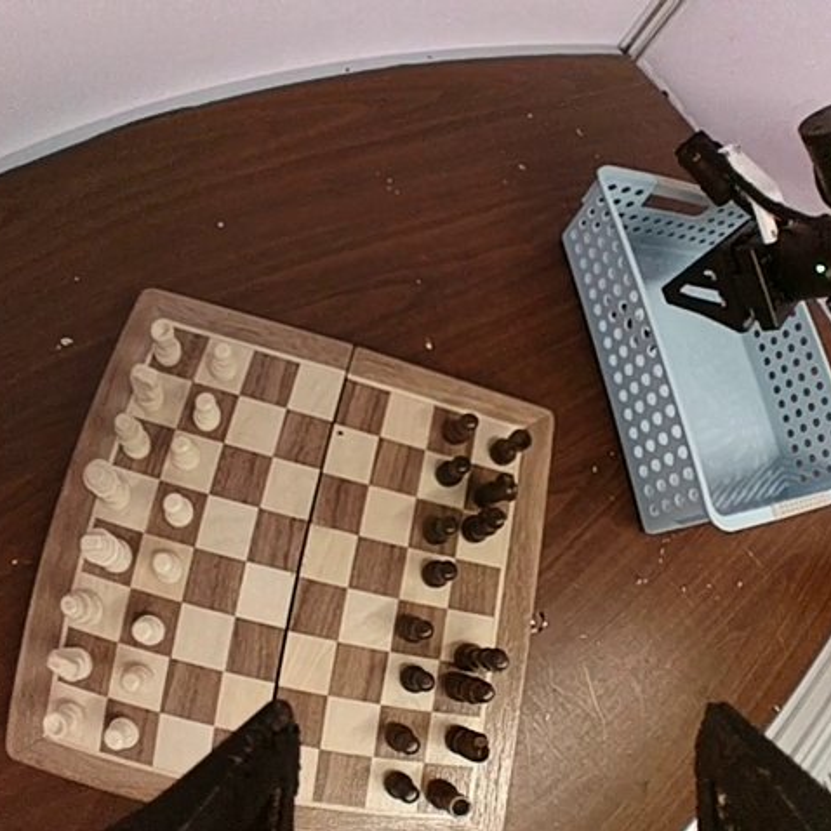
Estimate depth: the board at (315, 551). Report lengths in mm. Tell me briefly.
It's about 310 millimetres away.
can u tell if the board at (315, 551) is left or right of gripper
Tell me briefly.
I'd say left.
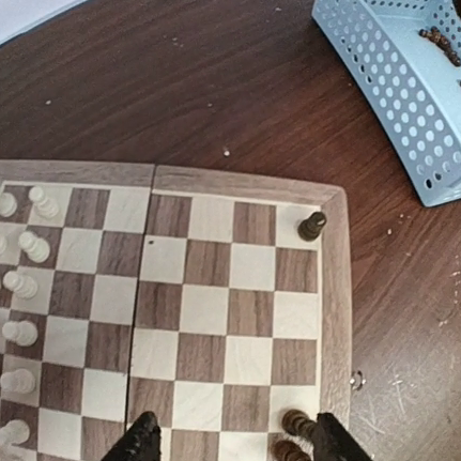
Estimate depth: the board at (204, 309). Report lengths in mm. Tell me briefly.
It's about 224 millimetres away.
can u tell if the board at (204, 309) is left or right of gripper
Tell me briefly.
I'd say left.
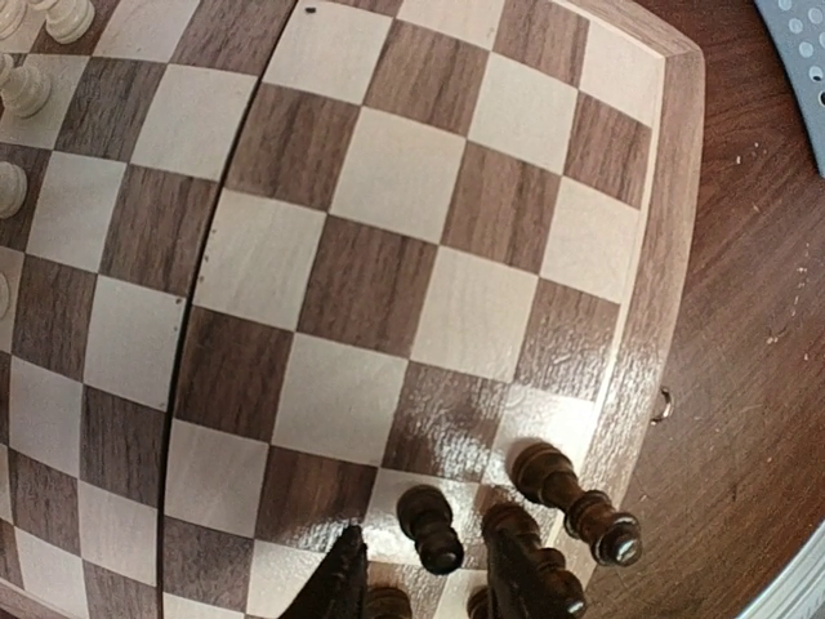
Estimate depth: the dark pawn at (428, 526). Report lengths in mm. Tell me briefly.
It's about 99 millimetres away.
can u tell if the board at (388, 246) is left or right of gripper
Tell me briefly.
I'd say left.
